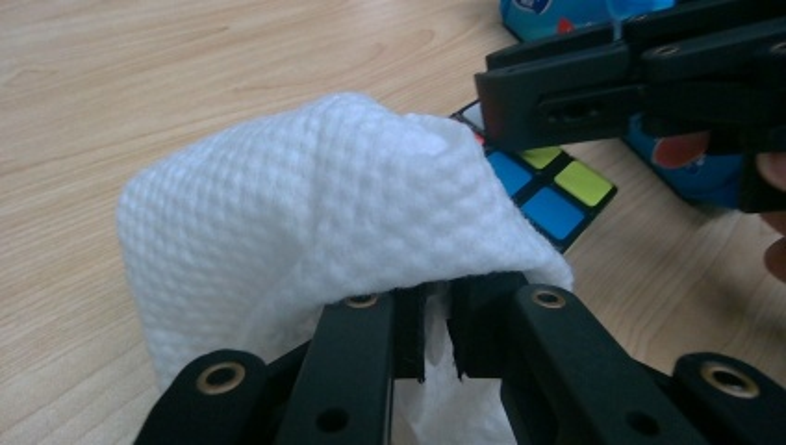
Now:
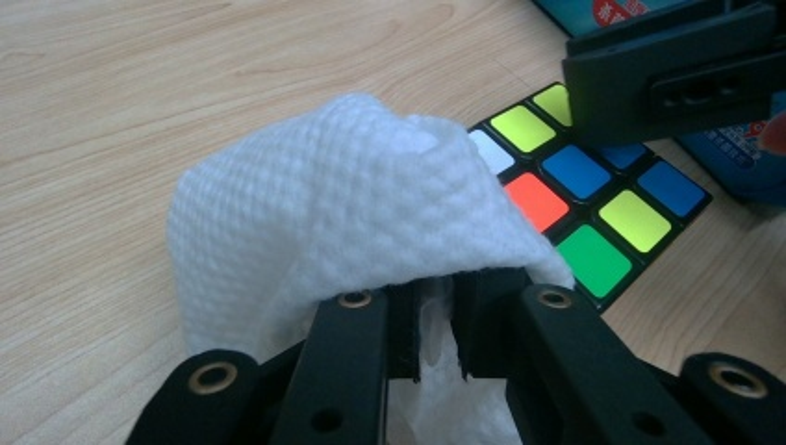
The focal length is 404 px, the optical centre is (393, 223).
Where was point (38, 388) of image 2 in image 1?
[55, 366]
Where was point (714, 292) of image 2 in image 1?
[666, 282]
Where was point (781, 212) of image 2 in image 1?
[725, 213]
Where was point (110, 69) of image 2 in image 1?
[117, 85]
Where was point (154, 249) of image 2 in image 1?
hidden
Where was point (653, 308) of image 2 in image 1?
[612, 296]
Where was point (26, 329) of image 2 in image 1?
[44, 314]
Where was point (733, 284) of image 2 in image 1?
[683, 275]
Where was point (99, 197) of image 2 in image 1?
[108, 198]
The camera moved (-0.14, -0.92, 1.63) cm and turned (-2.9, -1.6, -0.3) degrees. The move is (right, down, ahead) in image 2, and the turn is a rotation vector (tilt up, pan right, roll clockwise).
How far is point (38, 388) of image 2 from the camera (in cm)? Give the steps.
In image 1: (55, 366)
Lens distortion: small
Corrected for the turn = (55, 366) rotated by (2.9, 1.6, 0.3) degrees = (78, 339)
Disparity in y = 339 − 388 = -49 px
Pixels from centre = 339 − 223 = 116 px
Depth = (focal length × move down − pixels from centre × move ahead) ÷ disparity = (404 × (-0.92) − 116 × 1.63) ÷ (-49) = (-371.68 − 189.08) ÷ (-49) = -560.76 ÷ (-49) = 11.4 cm
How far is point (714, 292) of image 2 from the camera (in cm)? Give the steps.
In image 1: (666, 282)
Lens distortion: small
Corrected for the turn = (666, 282) rotated by (2.9, 1.6, 0.3) degrees = (681, 264)
Disparity in x = 681 − 714 = -33 px
Pixels from centre = 681 − 393 = 288 px
Depth = (focal length × move right − pixels from centre × move ahead) ÷ disparity = (404 × (-0.14) − 288 × 1.63) ÷ (-33) = (-56.56 − 469.44) ÷ (-33) = -526 ÷ (-33) = 15.9 cm
